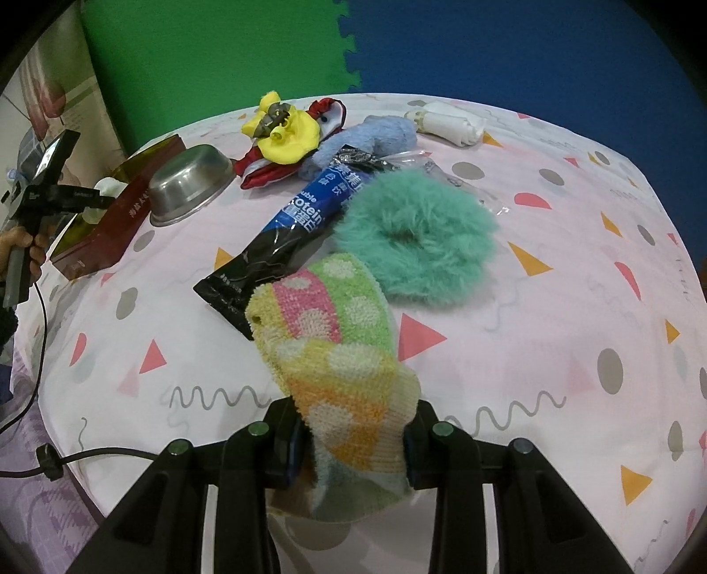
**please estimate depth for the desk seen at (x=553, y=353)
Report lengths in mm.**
119 millimeters

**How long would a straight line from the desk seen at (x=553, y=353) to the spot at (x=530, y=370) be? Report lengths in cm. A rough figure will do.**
2 centimeters

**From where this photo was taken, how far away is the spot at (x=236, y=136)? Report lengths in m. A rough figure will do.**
0.34 meters

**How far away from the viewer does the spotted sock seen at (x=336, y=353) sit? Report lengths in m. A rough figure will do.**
0.09 meters

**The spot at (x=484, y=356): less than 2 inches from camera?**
No

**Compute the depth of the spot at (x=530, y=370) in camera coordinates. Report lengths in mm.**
118 millimeters

